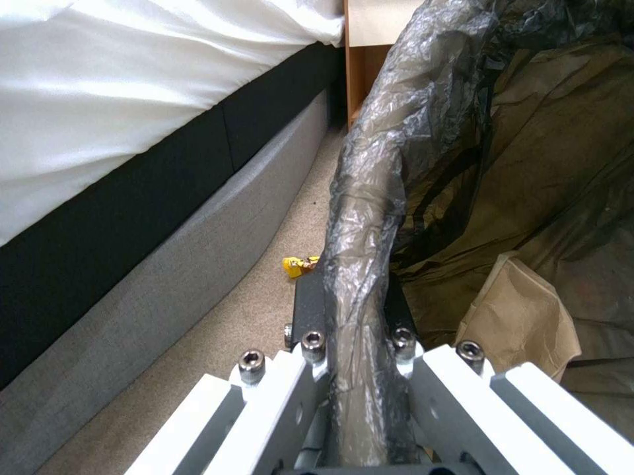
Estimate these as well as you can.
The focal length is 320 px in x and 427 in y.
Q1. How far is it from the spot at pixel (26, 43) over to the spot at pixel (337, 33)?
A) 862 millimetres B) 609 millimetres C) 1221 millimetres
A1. A

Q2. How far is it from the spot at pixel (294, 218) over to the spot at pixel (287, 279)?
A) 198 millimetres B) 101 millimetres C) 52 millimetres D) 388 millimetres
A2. A

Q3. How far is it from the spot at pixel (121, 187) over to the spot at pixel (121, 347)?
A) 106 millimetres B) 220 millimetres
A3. B

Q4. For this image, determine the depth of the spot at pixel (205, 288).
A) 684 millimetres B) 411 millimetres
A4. A

